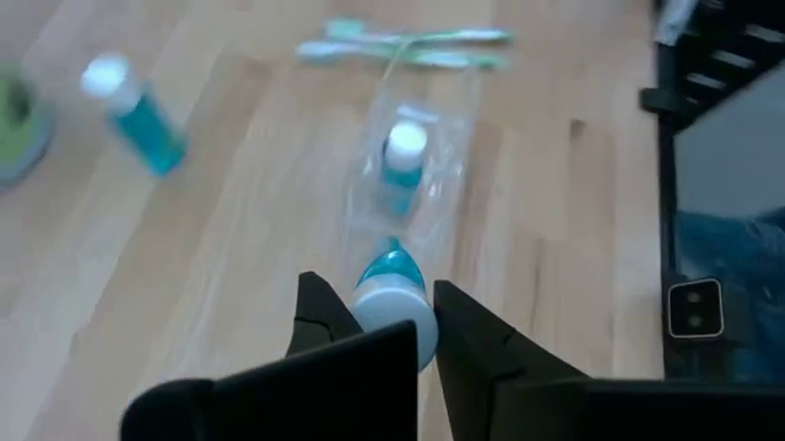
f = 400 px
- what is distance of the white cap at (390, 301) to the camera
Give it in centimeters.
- 9 centimeters
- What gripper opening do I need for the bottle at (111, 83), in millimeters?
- 28 millimeters
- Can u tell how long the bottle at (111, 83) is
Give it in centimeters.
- 9 centimeters
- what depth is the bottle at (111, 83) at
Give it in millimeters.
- 225 millimeters
